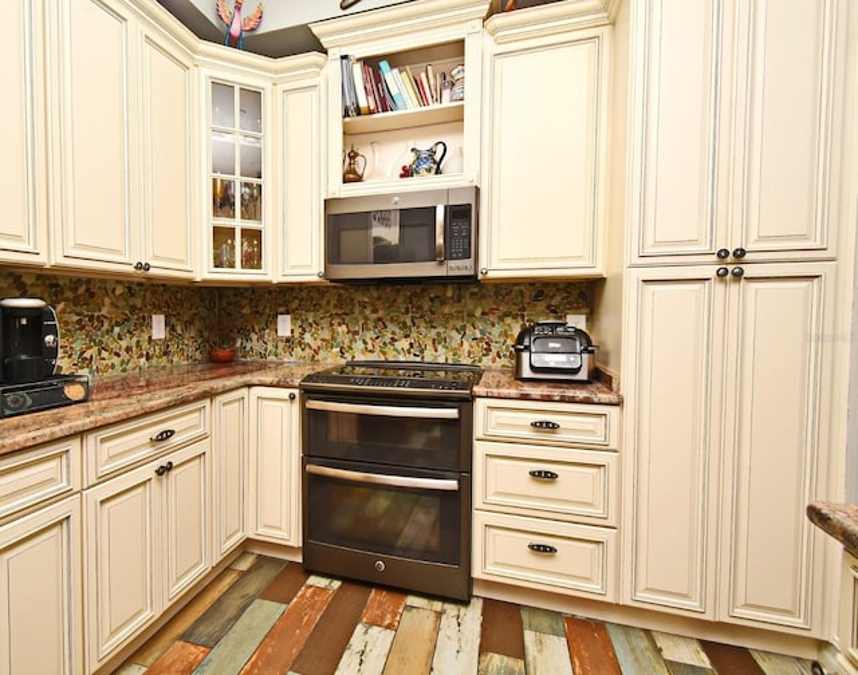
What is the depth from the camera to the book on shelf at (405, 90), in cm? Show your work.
Edges: (399, 68), (414, 108)
True span parallel to the image plane ~ 20.7 cm
Span in pixels = sqrt((414 - 399)**2 + (108 - 68)**2) = 43 px
Focal length ~ 410 px
Distance from the camera = focal length * true span / span in pixels = 410 * 20.7 / 43 = 197.4 cm
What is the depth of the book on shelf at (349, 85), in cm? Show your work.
Edges: (346, 54), (352, 116)
True span parallel to the image plane ~ 30.4 cm
Span in pixels = sqrt((352 - 346)**2 + (116 - 54)**2) = 62 px
Distance from the camera = focal length * true span / span in pixels = 410 * 30.4 / 62 = 201.0 cm
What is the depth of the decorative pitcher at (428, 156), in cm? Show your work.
Edges: (410, 151), (447, 151)
True span parallel to the image plane ~ 18.0 cm
Span in pixels = 447 - 410 = 37 px
Distance from the camera = focal length * true span / span in pixels = 410 * 18.0 / 37 = 199.5 cm
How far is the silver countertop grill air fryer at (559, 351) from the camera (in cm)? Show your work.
Edges: (514, 351), (595, 351)
True span parallel to the image plane ~ 35.1 cm
Span in pixels = 595 - 514 = 81 px
Distance from the camera = focal length * true span / span in pixels = 410 * 35.1 / 81 = 177.7 cm
